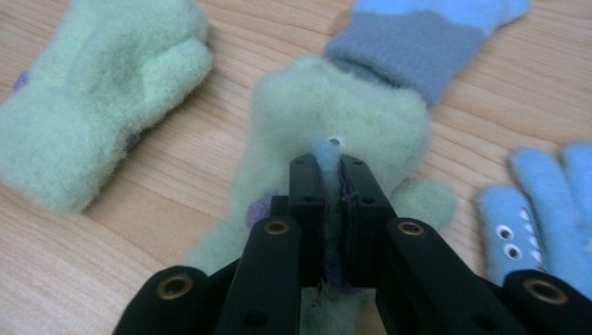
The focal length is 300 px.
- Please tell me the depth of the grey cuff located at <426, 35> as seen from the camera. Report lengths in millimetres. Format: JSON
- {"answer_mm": 148}
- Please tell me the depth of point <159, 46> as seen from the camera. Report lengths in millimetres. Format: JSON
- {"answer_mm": 127}
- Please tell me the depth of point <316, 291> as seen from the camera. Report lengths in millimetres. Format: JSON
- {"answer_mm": 79}
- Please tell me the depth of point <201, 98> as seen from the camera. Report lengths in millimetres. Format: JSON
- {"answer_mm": 146}
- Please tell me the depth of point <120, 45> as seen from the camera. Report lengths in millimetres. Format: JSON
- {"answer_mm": 120}
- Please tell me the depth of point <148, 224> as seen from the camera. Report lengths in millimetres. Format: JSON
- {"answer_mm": 118}
